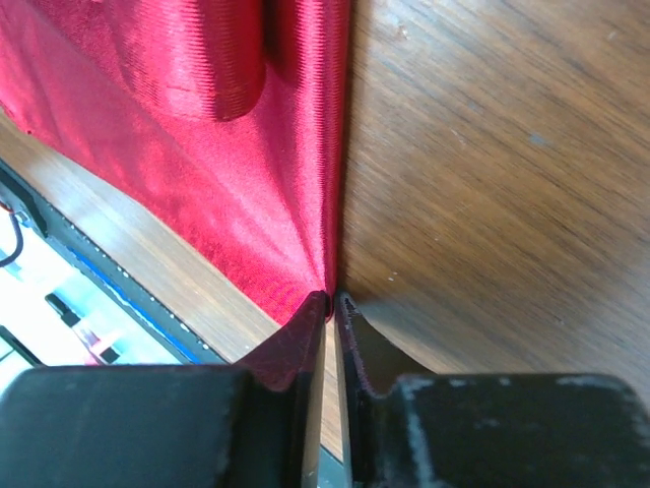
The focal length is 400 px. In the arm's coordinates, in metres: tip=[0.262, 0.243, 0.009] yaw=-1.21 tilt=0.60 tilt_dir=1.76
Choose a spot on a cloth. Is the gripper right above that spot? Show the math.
Cloth: pixel (201, 106)
Spot straight below the gripper: (329, 298)
Error right in the picture ≈ -0.016 m
Error up in the picture ≈ 0.080 m
Picture right, in the arm's axes = (cos(yaw), sin(yaw)) = (cos(-1.21), sin(-1.21)) = (0.353, -0.936)
Picture up, in the arm's axes = (-sin(yaw), cos(yaw)) = (0.936, 0.353)
Move = error right · picture right + error up · picture up = -0.016 · (0.353, -0.936) + 0.080 · (0.936, 0.353) = (0.069, 0.043) m
New position = tip + move = (0.262, 0.243) + (0.069, 0.043) = (0.331, 0.286) m
Length of the move = √(0.069² + 0.043²) = 0.081 m
Lined up (within 0.02 m)? 0.081 ≥ 0.02, so no
